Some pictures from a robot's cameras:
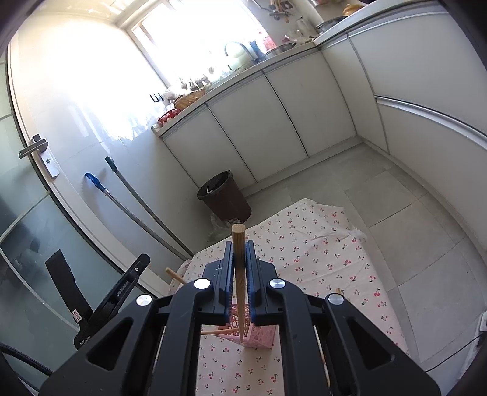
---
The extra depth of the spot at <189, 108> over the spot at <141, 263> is 81.0 cm.
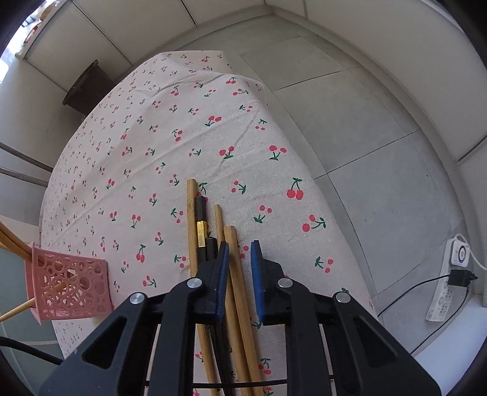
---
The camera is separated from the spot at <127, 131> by 19.9 cm.
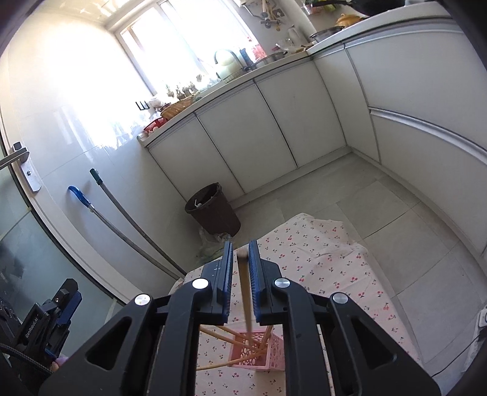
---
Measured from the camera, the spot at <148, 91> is 142.2 cm away.
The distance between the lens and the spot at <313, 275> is 39.3 cm.
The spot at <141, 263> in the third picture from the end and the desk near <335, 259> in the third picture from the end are 38.7 cm apart.
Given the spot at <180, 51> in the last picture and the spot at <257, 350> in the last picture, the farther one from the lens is the spot at <180, 51> in the last picture.
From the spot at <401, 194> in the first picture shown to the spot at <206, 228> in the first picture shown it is 115.2 cm.
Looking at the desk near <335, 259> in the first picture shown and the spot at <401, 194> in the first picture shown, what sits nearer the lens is the desk near <335, 259> in the first picture shown.
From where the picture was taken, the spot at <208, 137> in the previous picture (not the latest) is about 16.7 cm away.
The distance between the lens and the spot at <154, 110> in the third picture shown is 141.1 cm.
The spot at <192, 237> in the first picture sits 106.1 cm from the camera.
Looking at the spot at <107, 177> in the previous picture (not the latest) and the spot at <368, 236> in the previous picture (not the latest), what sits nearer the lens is the spot at <107, 177> in the previous picture (not the latest).
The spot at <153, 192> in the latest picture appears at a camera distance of 100.3 cm.
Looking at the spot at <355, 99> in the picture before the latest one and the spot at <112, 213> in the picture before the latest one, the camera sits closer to the spot at <112, 213> in the picture before the latest one.
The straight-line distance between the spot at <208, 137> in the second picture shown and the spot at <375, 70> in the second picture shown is 61.1 cm.
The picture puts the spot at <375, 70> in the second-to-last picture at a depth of 36.2 cm.
